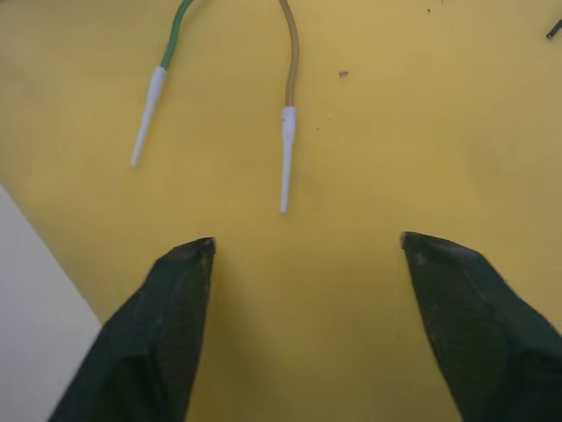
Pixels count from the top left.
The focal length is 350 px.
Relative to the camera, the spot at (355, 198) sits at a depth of 0.114 metres.
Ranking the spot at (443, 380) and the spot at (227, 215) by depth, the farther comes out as the spot at (227, 215).
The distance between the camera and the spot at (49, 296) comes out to 0.110 metres.
